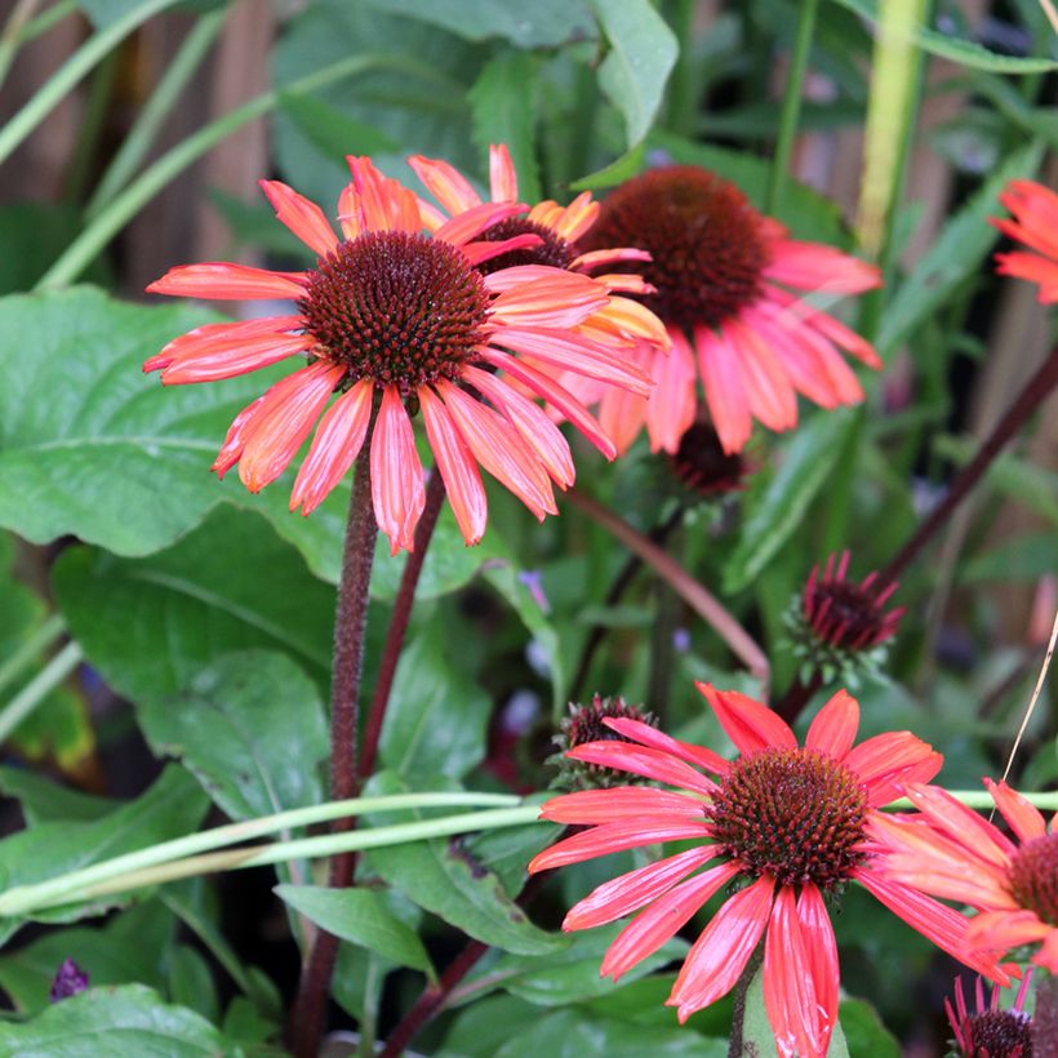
| lens-to-flower disc florets near (x=396, y=309) distance | 0.334 meters |
| the flower disc florets near (x=396, y=309) distance from the flower petal near (x=229, y=283) | 0.032 meters |
| the flower stem near (x=399, y=622) camera range | 0.372 meters |
| the flower petal near (x=229, y=283) camera distance | 0.344 meters |
| which nearer the echinacea flower near (x=399, y=355) vs the spot at (x=32, y=392) | the echinacea flower near (x=399, y=355) |
